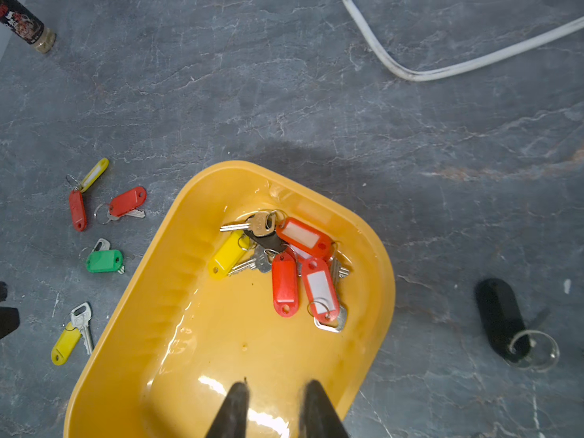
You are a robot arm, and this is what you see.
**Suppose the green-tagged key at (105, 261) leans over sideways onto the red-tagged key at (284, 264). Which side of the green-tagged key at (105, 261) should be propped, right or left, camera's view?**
right

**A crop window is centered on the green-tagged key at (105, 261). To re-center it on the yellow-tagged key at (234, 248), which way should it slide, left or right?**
right

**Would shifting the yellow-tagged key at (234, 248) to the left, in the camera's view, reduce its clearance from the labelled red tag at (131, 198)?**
yes

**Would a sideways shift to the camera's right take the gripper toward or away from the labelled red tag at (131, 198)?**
away from

